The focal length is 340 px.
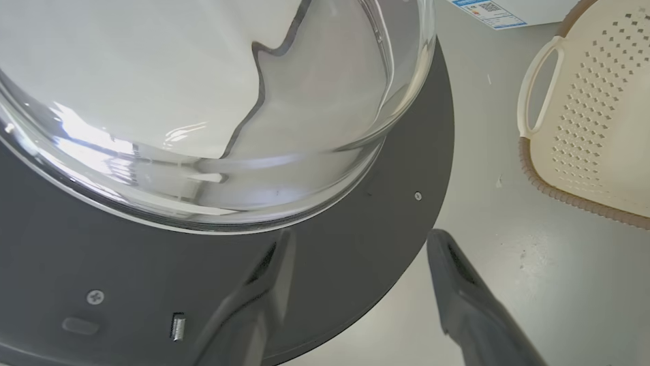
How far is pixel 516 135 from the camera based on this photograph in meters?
0.528

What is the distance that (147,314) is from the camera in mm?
170

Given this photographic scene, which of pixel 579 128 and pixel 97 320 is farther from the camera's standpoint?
pixel 579 128

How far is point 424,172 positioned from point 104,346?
24.1 cm

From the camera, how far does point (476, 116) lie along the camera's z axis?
0.609 meters

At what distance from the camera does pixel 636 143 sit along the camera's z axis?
37.0 centimetres

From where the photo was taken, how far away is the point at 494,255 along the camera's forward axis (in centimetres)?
51.4

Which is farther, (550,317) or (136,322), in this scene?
(550,317)

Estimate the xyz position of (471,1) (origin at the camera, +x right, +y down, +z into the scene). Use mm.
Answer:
(216, -268, 499)

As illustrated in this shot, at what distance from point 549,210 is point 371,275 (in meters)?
0.357

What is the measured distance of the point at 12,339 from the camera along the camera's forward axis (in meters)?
0.150

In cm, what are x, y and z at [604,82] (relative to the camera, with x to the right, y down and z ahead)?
(33.6, -12.3, 38.1)

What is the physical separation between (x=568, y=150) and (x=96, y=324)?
18.43 inches

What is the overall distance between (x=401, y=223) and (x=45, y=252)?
8.53 inches

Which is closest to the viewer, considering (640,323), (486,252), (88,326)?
(88,326)

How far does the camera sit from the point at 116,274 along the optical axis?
0.172m

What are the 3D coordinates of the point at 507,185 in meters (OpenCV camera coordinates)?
(0.296, 0.004, 0.522)

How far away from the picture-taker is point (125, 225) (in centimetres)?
18.3

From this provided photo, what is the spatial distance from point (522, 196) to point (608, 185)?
0.126 metres

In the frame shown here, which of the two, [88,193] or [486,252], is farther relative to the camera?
[486,252]

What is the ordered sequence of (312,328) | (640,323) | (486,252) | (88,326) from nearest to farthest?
(88,326), (312,328), (640,323), (486,252)

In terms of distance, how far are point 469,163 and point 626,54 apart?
0.907ft

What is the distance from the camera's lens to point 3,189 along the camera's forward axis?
165mm
